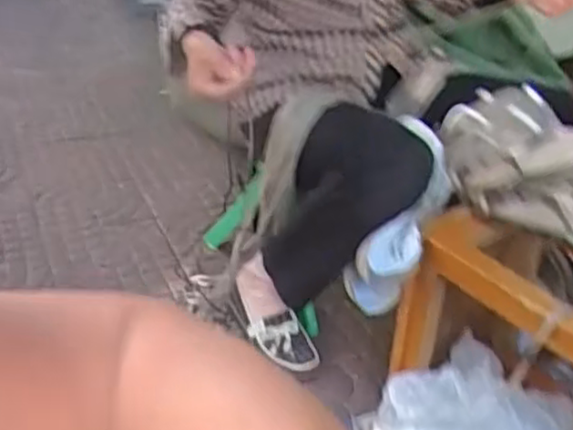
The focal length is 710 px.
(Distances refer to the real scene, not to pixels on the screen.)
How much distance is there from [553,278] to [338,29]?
0.500 meters

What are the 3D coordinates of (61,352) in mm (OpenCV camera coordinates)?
(-79, 48, 246)

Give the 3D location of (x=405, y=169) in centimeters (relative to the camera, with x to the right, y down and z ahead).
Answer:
(15.5, -5.9, 93.8)

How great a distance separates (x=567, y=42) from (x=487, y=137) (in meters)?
1.286

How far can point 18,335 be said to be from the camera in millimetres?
246

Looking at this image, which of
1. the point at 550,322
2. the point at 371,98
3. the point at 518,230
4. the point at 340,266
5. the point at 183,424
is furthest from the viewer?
the point at 371,98

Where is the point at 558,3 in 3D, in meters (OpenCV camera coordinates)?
(0.410, -0.320, 1.093)

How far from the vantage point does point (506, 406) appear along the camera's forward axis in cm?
85.3

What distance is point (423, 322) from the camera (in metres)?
0.950

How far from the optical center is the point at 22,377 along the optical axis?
23.0 cm

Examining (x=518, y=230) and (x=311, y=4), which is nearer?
(x=518, y=230)

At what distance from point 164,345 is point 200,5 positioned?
2.766 ft

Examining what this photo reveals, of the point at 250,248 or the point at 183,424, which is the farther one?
the point at 250,248

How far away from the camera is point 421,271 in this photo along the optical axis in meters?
0.920

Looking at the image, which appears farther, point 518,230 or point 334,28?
point 334,28

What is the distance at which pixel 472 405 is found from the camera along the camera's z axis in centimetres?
88.9

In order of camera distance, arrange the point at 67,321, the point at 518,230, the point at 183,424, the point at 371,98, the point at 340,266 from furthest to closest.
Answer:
the point at 371,98 > the point at 340,266 > the point at 518,230 > the point at 67,321 > the point at 183,424

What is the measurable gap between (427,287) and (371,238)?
96 millimetres

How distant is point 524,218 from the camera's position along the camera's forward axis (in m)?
0.877

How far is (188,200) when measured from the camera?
5.493 feet

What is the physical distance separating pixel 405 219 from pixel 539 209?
167 millimetres

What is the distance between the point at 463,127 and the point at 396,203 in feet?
0.417

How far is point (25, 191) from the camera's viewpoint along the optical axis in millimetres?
1633
